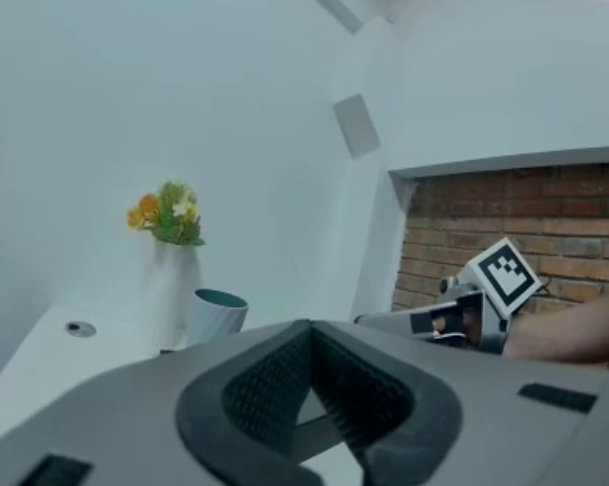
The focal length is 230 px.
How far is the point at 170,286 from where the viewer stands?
435mm

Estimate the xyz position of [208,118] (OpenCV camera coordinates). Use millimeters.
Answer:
(-263, -332, 556)

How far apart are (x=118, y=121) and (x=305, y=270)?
2.272 ft

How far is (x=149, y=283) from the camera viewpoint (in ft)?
1.415

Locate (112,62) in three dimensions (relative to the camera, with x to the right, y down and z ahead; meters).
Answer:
(-0.482, -0.426, 0.379)

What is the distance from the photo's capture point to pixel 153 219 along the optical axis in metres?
0.386

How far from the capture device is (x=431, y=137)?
0.684 metres

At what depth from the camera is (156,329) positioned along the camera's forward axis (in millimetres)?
425

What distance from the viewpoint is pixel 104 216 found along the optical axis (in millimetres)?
448

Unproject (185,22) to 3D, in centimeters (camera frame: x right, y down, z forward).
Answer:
(-34.7, -61.3, 45.1)

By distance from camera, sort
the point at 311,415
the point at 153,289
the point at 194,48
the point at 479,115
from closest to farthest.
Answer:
the point at 311,415 → the point at 153,289 → the point at 194,48 → the point at 479,115

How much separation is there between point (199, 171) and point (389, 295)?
763mm

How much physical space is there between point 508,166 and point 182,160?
3.046 feet

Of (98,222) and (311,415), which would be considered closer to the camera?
(311,415)

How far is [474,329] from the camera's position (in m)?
0.183

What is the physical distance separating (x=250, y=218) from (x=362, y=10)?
111.5 cm

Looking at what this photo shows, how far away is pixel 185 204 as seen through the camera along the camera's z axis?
42.3 cm

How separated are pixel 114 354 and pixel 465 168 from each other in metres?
1.037

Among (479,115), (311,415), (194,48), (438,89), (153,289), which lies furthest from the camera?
(438,89)

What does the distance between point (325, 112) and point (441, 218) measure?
57.7cm

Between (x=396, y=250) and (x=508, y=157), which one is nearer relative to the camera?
(x=508, y=157)

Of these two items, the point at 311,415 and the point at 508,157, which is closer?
the point at 311,415

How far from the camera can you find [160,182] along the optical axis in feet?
1.690
